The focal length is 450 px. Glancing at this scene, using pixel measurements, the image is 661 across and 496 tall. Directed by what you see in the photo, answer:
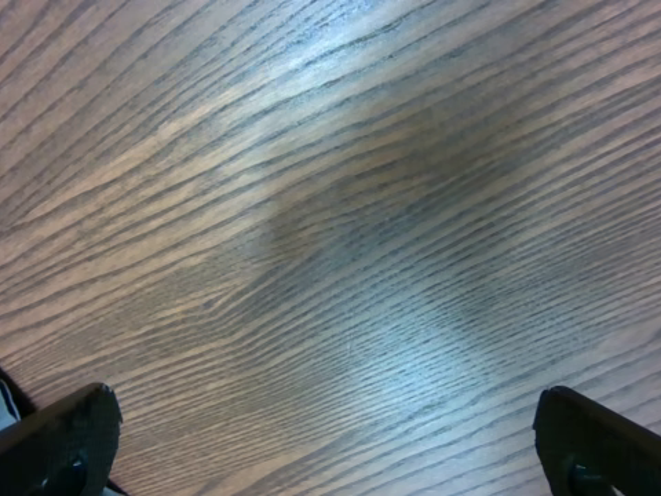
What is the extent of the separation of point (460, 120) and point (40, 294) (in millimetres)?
206

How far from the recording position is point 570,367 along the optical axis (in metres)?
0.193

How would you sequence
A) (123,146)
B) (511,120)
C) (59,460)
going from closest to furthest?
1. (59,460)
2. (511,120)
3. (123,146)

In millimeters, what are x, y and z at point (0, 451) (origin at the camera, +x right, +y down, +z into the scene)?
(-47, 29, 63)

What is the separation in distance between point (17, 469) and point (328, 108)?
0.141 m

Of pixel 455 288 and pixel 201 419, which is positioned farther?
pixel 201 419

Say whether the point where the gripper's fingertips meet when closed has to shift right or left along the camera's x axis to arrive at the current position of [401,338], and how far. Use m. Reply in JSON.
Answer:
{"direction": "right", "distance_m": 0.032}

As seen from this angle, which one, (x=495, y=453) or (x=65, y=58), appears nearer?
(x=65, y=58)

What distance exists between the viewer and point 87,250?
0.661ft

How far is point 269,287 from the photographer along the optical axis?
7.75 inches

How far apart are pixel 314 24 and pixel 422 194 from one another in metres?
0.074

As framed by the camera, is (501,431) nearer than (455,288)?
No

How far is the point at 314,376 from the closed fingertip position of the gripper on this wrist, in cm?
11.9

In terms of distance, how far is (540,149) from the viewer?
0.539ft

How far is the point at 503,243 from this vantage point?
7.00 inches

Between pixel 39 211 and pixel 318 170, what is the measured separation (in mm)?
128

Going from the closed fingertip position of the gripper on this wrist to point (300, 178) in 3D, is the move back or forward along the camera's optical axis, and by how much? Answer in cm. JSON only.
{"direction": "forward", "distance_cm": 8.4}

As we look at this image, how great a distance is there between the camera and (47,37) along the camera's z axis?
17.1 centimetres

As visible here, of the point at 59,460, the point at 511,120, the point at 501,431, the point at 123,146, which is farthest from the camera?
the point at 501,431

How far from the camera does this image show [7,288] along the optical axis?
214 millimetres

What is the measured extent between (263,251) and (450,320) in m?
0.086

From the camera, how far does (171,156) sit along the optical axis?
7.15 inches

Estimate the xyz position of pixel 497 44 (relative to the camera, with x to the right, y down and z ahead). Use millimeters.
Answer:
(58, -70, 154)

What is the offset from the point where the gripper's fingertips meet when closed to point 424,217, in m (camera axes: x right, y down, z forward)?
(0.038, -0.047, 0.083)

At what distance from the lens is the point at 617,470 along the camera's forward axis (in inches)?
2.77

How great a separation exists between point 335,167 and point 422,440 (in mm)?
138

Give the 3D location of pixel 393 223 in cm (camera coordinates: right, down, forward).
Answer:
(2.5, -1.0, 18.0)
